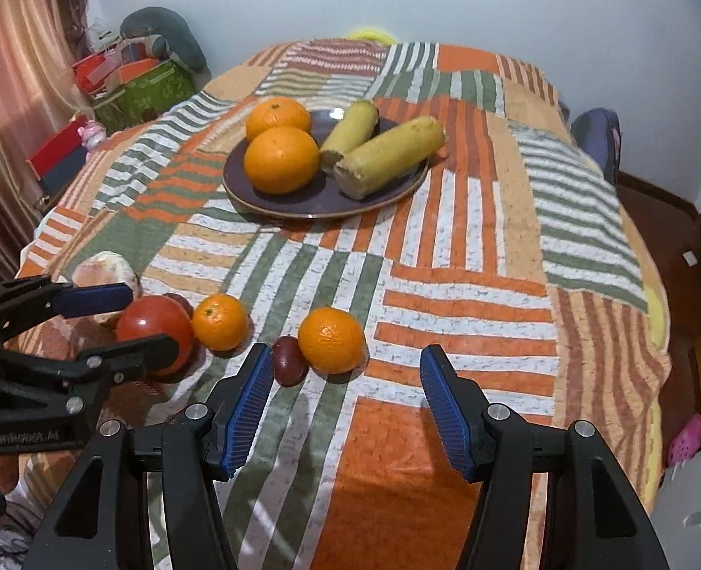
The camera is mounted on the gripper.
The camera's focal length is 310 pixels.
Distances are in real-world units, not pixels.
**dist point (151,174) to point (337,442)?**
Roughly 36.4 cm in a straight line.

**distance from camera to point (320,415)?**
The camera is 15.1 cm from point (320,415).

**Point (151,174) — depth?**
That's 31.0 cm.

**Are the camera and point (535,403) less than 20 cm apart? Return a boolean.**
true

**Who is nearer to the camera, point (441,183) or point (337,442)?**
Pretty sure it's point (337,442).

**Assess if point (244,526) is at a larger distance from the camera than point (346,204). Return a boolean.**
false

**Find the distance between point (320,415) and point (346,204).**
It comes to 16.5 cm.

